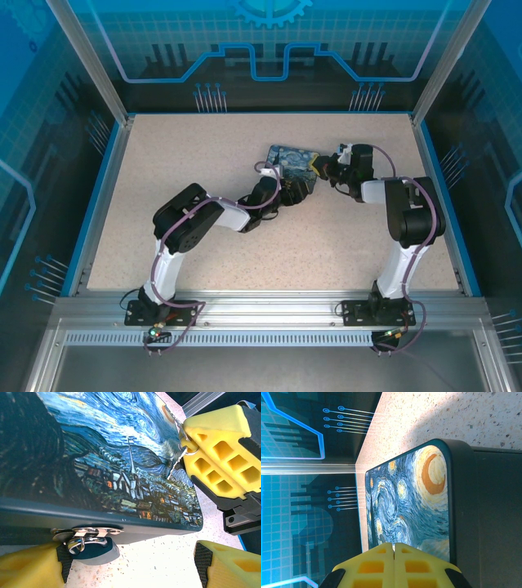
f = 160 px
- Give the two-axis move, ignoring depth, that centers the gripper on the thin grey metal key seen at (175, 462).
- right by 2.8 cm, then up by 4.1 cm
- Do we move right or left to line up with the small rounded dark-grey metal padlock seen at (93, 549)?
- left
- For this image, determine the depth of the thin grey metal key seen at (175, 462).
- 10.4 cm
